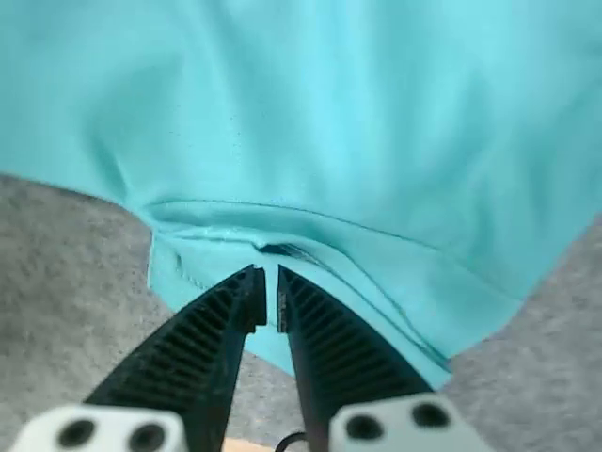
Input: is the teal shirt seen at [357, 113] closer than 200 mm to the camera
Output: Yes
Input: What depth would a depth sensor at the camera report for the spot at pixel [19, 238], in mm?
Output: 160 mm
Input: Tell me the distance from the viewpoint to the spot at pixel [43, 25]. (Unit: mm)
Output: 138 mm
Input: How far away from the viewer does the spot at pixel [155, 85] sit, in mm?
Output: 142 mm
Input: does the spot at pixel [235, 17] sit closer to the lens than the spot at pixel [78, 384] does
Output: Yes
